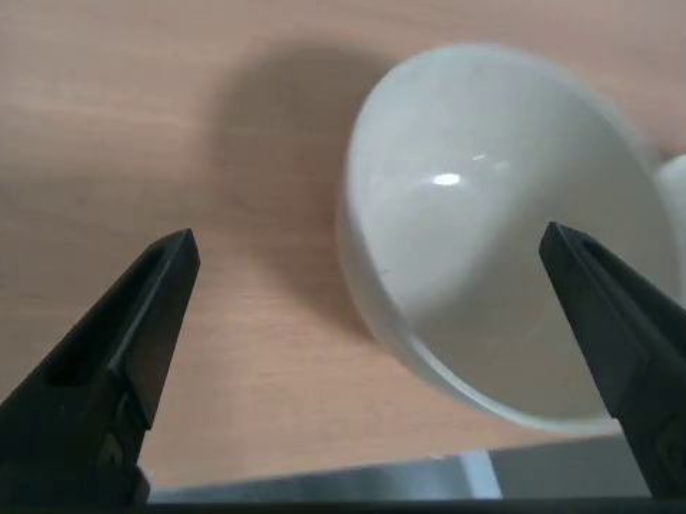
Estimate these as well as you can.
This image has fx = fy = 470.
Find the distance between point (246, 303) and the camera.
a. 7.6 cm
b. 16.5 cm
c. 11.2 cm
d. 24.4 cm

b.

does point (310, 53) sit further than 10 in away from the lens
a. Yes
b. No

b.

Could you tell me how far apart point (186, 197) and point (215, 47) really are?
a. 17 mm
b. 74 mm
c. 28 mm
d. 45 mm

b.

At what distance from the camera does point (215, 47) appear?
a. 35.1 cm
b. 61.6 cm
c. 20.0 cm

c.

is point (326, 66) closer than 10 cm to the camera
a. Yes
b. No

b.

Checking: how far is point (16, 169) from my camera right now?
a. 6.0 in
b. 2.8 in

a.

